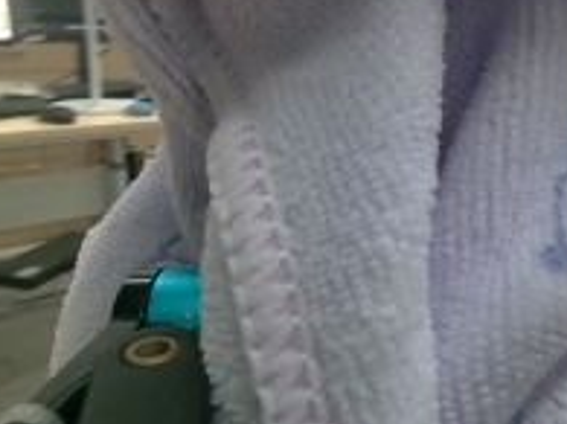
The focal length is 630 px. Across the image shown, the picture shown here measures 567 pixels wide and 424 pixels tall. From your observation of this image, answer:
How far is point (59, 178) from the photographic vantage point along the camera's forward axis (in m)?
1.942

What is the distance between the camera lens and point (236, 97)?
7.3cm

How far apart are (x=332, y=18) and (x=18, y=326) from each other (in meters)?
2.060

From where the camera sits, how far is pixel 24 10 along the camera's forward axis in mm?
1731

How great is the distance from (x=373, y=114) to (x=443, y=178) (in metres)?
0.012

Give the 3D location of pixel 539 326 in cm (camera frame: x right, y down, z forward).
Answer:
(2.7, 1.2, 6.4)

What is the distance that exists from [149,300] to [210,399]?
0.086 feet

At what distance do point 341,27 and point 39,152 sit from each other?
2078 mm

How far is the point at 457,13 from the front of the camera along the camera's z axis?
2.81 inches

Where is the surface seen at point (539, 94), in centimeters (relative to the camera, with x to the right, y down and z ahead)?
(2.9, -1.3, 6.7)

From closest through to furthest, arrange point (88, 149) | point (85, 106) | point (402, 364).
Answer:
point (402, 364) → point (85, 106) → point (88, 149)

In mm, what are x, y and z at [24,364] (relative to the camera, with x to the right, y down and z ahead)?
(-662, 398, 1758)

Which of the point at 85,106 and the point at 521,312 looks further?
the point at 85,106

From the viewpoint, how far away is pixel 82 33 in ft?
5.738

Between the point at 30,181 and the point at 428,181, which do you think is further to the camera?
the point at 30,181

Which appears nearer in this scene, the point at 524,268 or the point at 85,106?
the point at 524,268

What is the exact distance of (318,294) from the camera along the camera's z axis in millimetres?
63

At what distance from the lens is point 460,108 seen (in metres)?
0.071

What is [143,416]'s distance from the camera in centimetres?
6.7

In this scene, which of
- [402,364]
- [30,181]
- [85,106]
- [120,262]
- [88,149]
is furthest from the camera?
[88,149]

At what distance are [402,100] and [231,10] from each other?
0.022 metres

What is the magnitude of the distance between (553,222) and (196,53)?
0.150 feet

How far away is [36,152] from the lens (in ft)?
6.558
